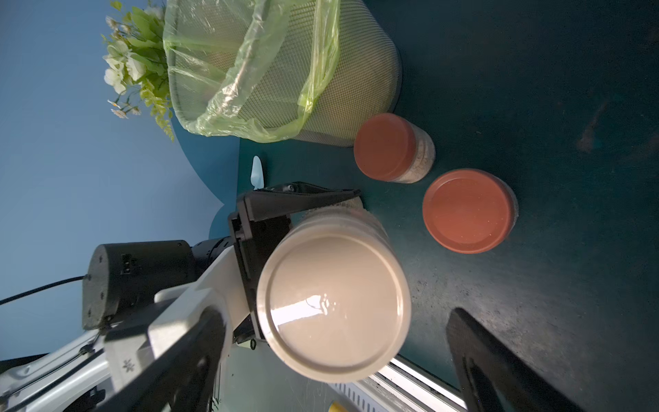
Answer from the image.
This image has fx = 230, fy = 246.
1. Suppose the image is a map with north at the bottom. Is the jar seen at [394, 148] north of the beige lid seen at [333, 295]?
no
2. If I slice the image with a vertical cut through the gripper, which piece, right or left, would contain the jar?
right
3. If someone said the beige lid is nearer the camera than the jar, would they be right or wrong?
right
